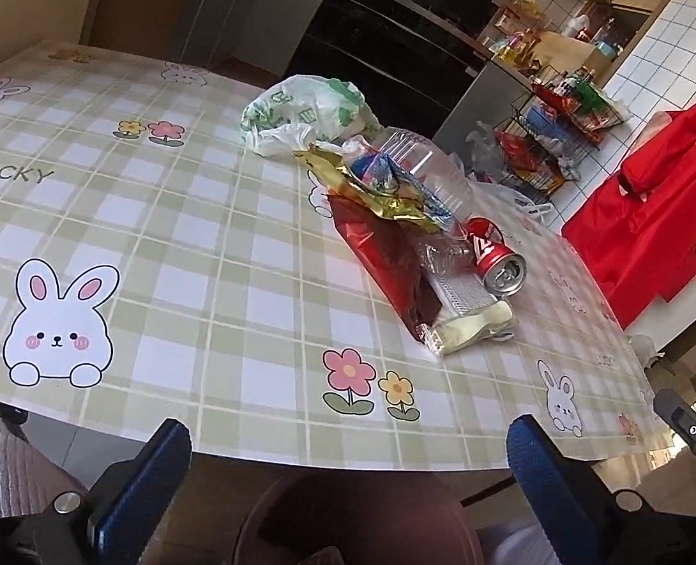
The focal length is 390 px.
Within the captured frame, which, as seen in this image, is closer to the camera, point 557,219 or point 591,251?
point 591,251

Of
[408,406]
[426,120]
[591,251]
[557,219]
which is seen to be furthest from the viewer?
[426,120]

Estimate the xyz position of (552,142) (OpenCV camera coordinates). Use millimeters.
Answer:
(879, -617, 1463)

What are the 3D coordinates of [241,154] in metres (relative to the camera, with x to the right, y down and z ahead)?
(-0.117, -0.142, 0.406)

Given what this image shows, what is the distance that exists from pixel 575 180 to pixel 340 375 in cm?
171.0

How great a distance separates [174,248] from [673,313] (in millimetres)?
1428

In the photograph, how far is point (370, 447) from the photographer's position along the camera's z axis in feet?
0.781

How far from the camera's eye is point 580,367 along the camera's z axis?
0.472m

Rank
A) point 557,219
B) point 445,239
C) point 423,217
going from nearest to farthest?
point 423,217 → point 445,239 → point 557,219

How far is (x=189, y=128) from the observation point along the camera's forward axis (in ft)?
1.298

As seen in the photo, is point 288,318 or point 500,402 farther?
point 500,402

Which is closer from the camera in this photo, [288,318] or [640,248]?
[288,318]

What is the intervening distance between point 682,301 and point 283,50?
7.049 ft

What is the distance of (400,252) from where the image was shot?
336 millimetres

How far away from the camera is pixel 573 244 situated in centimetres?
114.9

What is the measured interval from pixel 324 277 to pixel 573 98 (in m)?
1.643

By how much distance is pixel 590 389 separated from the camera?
1.459ft

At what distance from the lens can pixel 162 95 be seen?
42.2 cm

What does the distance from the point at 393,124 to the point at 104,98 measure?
1.971m

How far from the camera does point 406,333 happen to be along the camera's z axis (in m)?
0.333

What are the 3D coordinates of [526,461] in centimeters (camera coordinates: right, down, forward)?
(4.7, 4.6, 8.8)

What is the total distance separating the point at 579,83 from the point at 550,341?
4.846ft

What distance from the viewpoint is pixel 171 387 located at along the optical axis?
202mm
